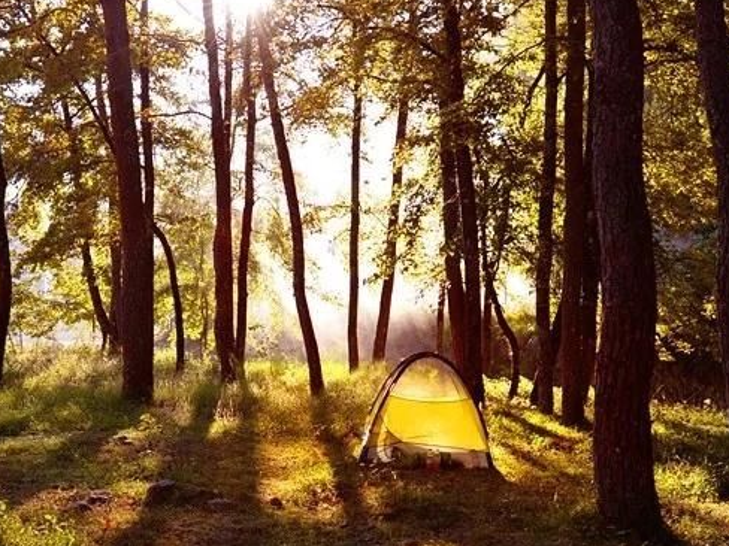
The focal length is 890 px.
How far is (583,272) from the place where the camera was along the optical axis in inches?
556

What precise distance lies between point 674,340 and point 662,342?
0.30 meters

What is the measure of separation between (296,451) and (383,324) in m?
13.0

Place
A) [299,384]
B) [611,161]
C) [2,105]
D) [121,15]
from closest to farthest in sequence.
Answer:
1. [611,161]
2. [121,15]
3. [299,384]
4. [2,105]

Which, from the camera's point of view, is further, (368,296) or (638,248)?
(368,296)

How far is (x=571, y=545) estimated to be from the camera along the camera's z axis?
7578mm

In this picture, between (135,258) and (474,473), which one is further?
(135,258)

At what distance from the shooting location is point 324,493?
31.1 feet

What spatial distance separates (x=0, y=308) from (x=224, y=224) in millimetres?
4753

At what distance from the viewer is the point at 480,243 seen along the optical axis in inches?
581

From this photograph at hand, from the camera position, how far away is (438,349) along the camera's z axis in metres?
24.8

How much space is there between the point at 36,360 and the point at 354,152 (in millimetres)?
9665

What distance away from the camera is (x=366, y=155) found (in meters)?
23.3

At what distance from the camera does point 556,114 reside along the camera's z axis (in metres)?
15.0

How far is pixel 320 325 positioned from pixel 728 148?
33.4 meters

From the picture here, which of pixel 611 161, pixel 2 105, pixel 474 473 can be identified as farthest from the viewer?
pixel 2 105

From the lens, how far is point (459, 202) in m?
14.0

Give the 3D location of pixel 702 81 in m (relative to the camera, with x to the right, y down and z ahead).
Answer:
(3.43, -1.96, 9.56)

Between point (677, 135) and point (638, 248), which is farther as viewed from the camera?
point (677, 135)

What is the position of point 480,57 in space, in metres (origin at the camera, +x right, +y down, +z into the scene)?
(2.14, -4.04, 17.08)

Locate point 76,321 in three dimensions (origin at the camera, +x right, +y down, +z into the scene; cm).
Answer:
(-1036, 175, 3136)

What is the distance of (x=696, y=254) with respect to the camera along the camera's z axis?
64.3 ft

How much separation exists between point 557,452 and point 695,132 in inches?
238
